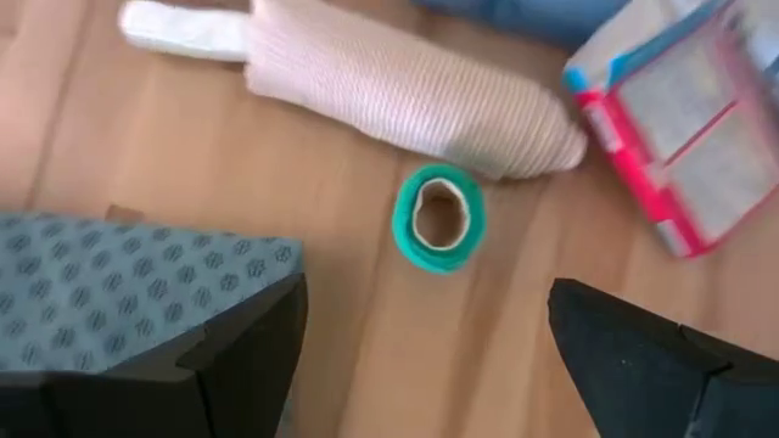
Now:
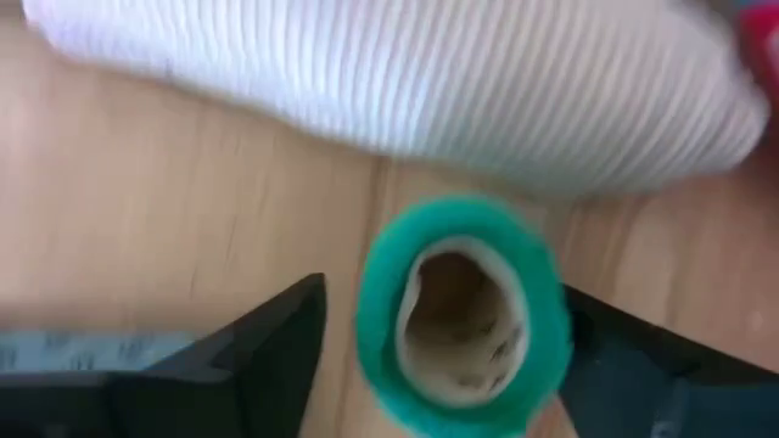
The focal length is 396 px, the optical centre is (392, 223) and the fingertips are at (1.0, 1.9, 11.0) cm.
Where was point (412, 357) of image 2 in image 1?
[418, 229]
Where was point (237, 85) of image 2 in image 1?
[338, 110]
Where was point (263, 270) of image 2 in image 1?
[333, 213]
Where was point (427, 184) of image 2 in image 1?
[427, 162]
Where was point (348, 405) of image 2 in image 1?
[379, 273]
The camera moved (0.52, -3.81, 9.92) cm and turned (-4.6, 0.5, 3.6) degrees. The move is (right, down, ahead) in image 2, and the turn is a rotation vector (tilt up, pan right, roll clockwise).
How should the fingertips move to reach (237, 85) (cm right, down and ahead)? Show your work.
In image 1: (338, 110)
Lens distortion: small
Corrected for the turn = (338, 110) rotated by (4.6, -0.5, -3.6) degrees = (325, 78)
Disparity in x = 325 - 237 = 88 px
Pixels from centre = 325 - 392 = -67 px
Depth = (focal length * move right - pixels from centre * move ahead) / disparity = (396 * 0.52 - (-67) * 9.92) / 88 = (205.92 - (-664.64)) / 88 = 870.56 / 88 = 9.9 cm
Right of the camera = (x - centre x) * depth / focal length = (237 - 392) * 9.9 / 396 = -3.9 cm
Down from the camera = (y - centre y) * depth / focal length = (85 - 223) * 9.9 / 396 = -3.5 cm
From the fingertips = (right, down, depth) - fingertips = (-3.9, -3.5, 9.9) - (1.0, 1.9, 11.0) = (-4.9, -5.4, -1.1) cm
Between the fingers? no
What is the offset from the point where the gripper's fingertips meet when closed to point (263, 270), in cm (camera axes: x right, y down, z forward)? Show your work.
In image 1: (333, 213)
Lens distortion: small
Corrected for the turn = (333, 213) rotated by (4.6, -0.5, -3.6) degrees = (328, 185)
Disparity in y = 185 - 270 = -85 px
Pixels from centre = 185 - 223 = -38 px
Depth = (focal length * move down - pixels from centre * move ahead) / disparity = (396 * (-3.81) - (-38) * 9.92) / (-85) = (-1508.76 - (-376.96)) / (-85) = -1131.8 / (-85) = 13.3 cm
Right of the camera = (x - centre x) * depth / focal length = (263 - 392) * 13.3 / 396 = -4.3 cm
Down from the camera = (y - centre y) * depth / focal length = (270 - 223) * 13.3 / 396 = 1.6 cm
From the fingertips = (right, down, depth) - fingertips = (-4.3, 1.6, 13.3) - (1.0, 1.9, 11.0) = (-5.3, -0.3, 2.3) cm
Between the fingers? no
